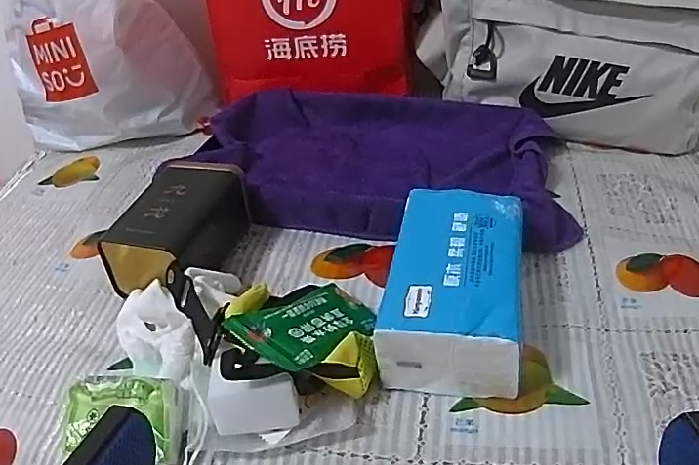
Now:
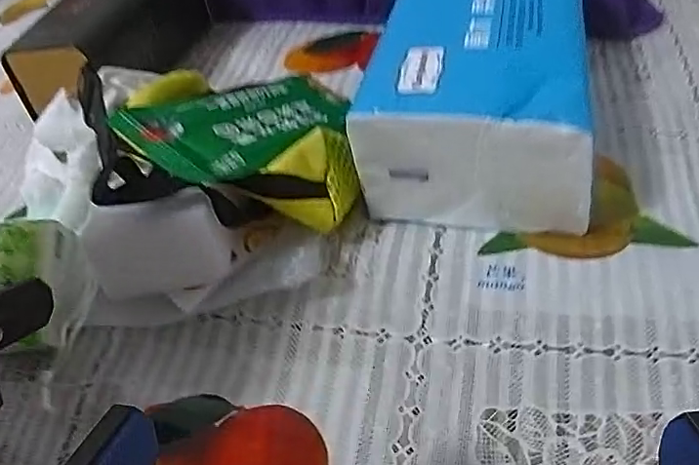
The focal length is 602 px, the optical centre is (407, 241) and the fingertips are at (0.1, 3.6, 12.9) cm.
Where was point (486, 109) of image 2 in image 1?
[457, 329]
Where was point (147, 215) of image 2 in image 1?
[252, 387]
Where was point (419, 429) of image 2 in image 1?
out of view
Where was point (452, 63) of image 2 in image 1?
[436, 296]
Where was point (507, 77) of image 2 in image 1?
[469, 307]
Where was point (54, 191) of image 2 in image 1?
[150, 353]
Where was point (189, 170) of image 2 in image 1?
[283, 361]
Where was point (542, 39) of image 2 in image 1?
[492, 277]
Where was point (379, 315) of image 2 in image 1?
[391, 447]
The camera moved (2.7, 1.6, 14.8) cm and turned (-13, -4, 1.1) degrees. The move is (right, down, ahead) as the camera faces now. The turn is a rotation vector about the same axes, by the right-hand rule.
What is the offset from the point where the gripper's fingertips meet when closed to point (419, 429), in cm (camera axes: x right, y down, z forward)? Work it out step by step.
Match in image 1: out of view, so can't triangulate
Depth ≈ 18.6 cm
Right of the camera ≈ 0.4 cm
Down from the camera ≈ 6.0 cm
From the fingertips = (right, down, depth) - fingertips = (0.4, 6.0, 18.6) - (0.1, 3.6, 12.9) = (0.3, 2.4, 5.7) cm
If I closed now, would that point be between the fingertips? no
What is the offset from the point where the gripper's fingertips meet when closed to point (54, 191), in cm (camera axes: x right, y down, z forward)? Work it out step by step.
Match in image 1: (150, 353)
Lens distortion: too large to triangulate
Depth ≈ 26.6 cm
Right of the camera ≈ -17.9 cm
Down from the camera ≈ -2.5 cm
From the fingertips = (right, down, depth) - fingertips = (-17.9, -2.5, 26.6) - (0.1, 3.6, 12.9) = (-18.0, -6.1, 13.7) cm
If I closed now, would that point be between the fingertips? no
